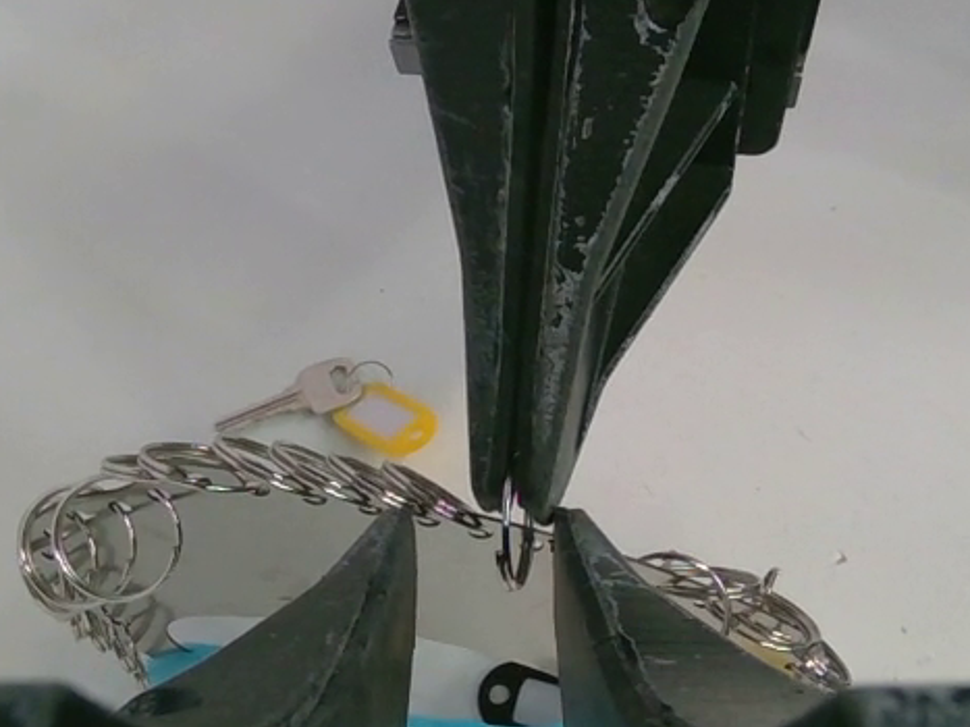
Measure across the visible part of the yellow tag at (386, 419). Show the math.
Actual size ≈ 3.1 cm
Endpoints: (353, 403), (429, 441)
Apparent size = sqrt((429 - 353)^2 + (441 - 403)^2) = 85 px
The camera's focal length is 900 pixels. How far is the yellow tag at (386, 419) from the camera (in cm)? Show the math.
Depth = focal length * actual size / apparent size = 900 * 3.1 / 85 = 32.8 cm
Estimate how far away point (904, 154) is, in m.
0.38
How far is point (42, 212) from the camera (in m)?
0.38
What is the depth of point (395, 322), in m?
0.34
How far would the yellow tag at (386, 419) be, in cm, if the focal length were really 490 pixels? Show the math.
Depth = focal length * actual size / apparent size = 490 * 3.1 / 85 = 17.9 cm
